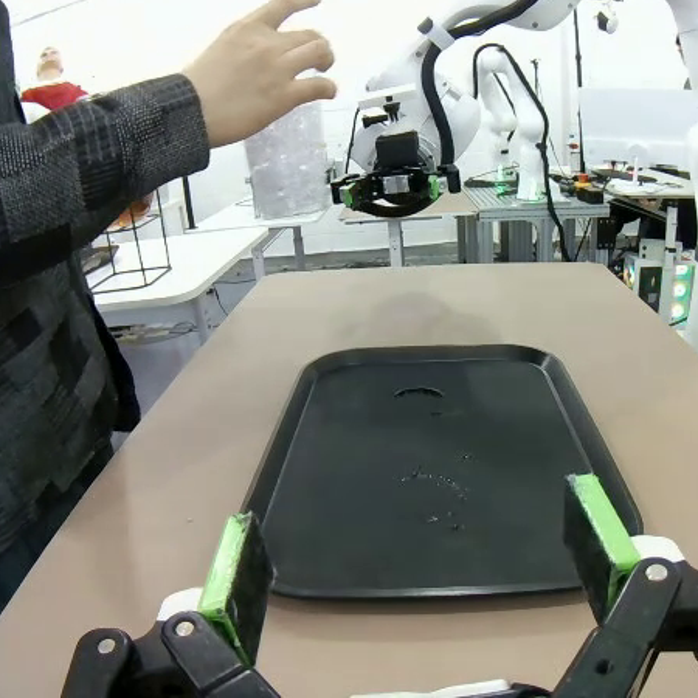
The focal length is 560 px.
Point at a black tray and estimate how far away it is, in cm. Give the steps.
Position in the image: (418, 464)
Edges: (257, 478), (615, 465)
Size in the image = sqrt((615 - 257)**2 + (478 - 465)**2) = 358 px
Physical size ~ 26.7 cm
Distance = focal length * physical size / size in the image = 560 * 26.7 / 358 = 41.8 cm
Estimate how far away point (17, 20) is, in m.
3.036
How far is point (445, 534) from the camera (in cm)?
35.6
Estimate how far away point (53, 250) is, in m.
0.322
